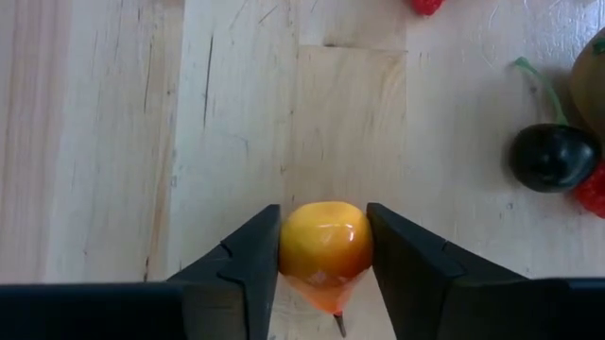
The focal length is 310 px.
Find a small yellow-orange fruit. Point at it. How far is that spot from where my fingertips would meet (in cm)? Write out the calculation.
Where the fingertips would meet: at (329, 221), depth ≈ 10.9 cm
Small yellow-orange fruit: at (324, 247), depth ≈ 9.0 cm
Ahead = object depth - fingertip depth = 9.0 - 10.9 = -1.9 cm
Right of the fingertips ≈ -0.3 cm
Down from the fingertips ≈ 0.4 cm
Straight-line distance = √(ahead² + right² + down²) = √((-1.9)² + (-0.3)² + 0.4²) = 2.0 cm
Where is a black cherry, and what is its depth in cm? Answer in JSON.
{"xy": [550, 157], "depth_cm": 10.4}
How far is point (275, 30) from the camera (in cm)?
12.2
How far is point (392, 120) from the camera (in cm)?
12.1
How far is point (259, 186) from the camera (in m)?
0.117
